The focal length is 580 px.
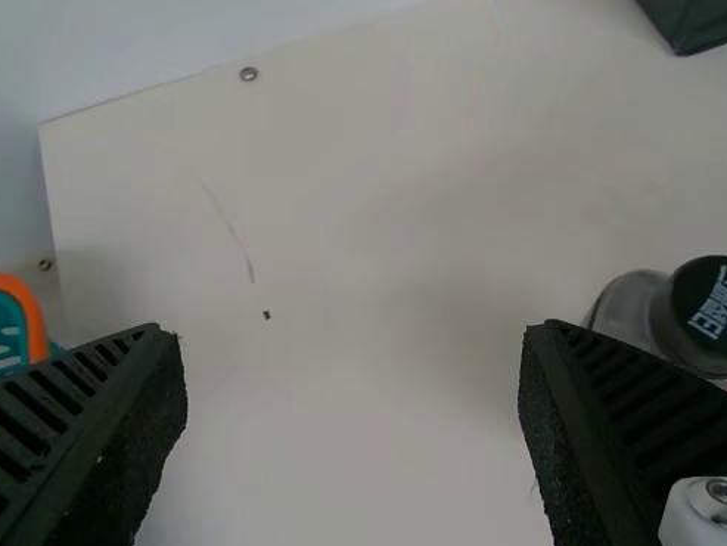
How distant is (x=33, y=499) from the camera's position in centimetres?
7.4

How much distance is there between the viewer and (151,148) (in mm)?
441

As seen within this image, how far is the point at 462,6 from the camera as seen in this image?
47.3 centimetres

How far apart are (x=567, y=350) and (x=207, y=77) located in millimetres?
429

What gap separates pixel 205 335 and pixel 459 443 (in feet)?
0.568

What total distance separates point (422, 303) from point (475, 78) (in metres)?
0.190

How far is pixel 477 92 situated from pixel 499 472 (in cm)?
27.6

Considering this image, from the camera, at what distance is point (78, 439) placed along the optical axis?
0.086 metres

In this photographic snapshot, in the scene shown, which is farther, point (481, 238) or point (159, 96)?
point (159, 96)

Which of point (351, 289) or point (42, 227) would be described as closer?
point (351, 289)

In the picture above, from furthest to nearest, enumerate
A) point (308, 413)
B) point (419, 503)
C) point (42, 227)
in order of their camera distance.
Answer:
point (42, 227), point (308, 413), point (419, 503)

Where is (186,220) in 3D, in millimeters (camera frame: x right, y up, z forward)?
(-124, 37, 411)

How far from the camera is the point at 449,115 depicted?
0.428 m

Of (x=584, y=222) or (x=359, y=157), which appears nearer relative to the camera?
(x=584, y=222)

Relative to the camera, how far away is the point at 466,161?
1.347 ft

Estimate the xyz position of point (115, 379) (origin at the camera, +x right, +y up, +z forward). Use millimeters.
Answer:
(-43, -19, 101)

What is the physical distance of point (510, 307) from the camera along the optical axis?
0.361 metres

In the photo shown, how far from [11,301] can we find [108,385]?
289mm

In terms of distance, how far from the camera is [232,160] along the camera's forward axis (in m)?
0.430

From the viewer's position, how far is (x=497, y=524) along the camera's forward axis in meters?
0.309

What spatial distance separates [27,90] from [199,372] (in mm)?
254

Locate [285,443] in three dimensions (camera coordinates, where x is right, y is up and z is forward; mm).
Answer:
(-46, -101, 340)

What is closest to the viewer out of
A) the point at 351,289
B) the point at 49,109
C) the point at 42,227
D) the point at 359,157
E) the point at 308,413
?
the point at 308,413
